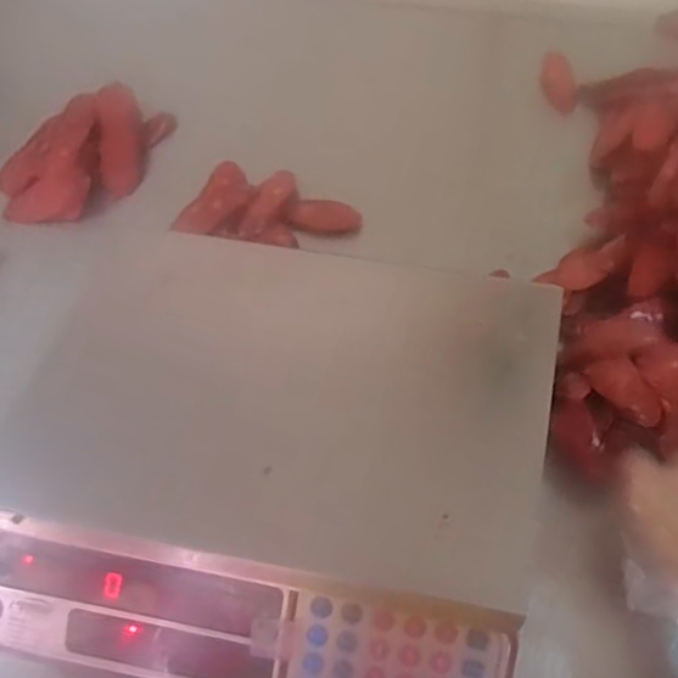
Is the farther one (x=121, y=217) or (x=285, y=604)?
(x=121, y=217)

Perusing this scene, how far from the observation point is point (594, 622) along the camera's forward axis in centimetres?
45.6

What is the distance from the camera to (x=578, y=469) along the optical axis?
50.0cm

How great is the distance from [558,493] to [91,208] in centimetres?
56.5

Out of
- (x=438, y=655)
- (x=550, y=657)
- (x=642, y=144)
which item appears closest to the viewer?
(x=438, y=655)

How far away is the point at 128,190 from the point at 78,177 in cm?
5.0

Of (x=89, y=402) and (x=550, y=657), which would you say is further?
(x=89, y=402)

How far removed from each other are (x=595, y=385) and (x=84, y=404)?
37.9cm

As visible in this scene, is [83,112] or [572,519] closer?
[572,519]

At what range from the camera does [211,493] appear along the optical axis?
55.9 centimetres

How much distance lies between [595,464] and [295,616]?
0.817ft

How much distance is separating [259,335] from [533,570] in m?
0.284

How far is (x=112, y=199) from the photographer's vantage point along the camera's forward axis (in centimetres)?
78.1

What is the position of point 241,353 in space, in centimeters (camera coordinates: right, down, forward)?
(-7.7, 1.4, 56.8)

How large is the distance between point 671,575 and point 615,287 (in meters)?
0.297

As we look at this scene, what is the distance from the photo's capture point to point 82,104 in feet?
2.799

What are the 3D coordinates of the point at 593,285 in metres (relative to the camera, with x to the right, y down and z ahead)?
(0.230, -0.047, 0.603)

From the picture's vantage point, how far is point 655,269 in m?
0.568

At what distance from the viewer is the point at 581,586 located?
46.9 cm

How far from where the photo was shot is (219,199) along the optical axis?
714 millimetres

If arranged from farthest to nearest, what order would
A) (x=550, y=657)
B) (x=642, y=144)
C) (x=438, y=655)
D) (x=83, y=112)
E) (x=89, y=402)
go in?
1. (x=83, y=112)
2. (x=642, y=144)
3. (x=89, y=402)
4. (x=550, y=657)
5. (x=438, y=655)

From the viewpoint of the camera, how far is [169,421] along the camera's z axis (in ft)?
1.781

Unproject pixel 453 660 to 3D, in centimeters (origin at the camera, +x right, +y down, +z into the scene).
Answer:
(6.8, 19.2, 38.8)
